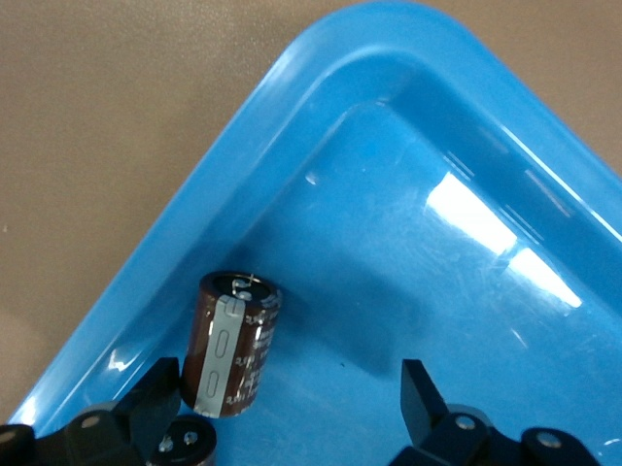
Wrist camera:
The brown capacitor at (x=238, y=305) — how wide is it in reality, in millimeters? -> 27 millimeters
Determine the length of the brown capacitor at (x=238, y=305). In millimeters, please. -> 51 millimeters
